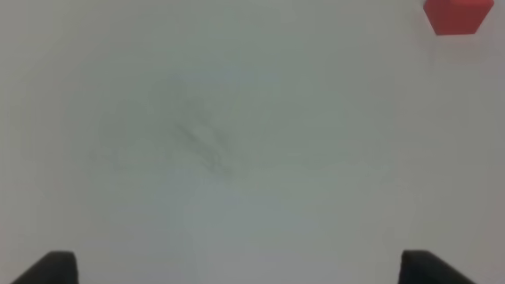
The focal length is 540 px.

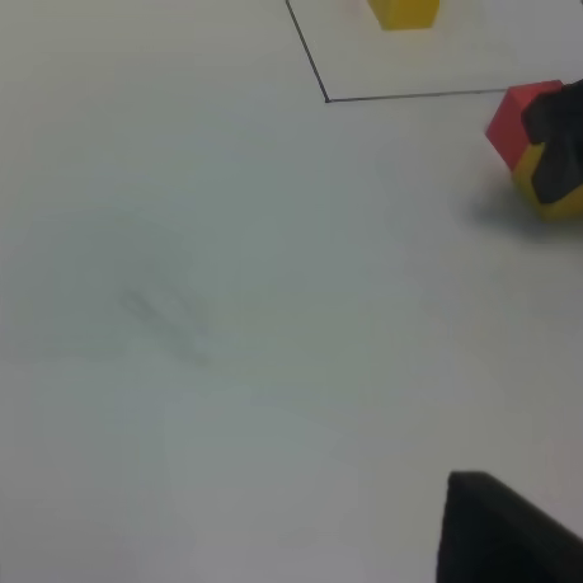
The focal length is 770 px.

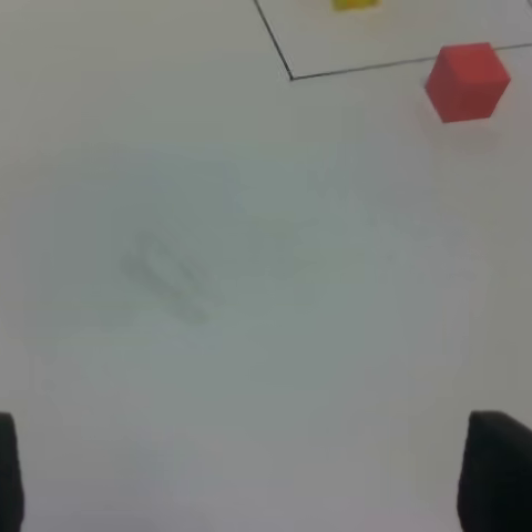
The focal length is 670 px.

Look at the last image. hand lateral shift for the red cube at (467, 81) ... 6.0 inches right
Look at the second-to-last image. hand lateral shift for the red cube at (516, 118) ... 6.9 inches right
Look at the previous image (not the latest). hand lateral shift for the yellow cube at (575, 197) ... 7.9 inches right
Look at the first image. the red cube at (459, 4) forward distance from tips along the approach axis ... 13.3 inches
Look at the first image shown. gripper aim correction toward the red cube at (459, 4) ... 7.2 inches right; 0.1 inches up
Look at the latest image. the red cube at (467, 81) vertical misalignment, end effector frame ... 0.6 inches up
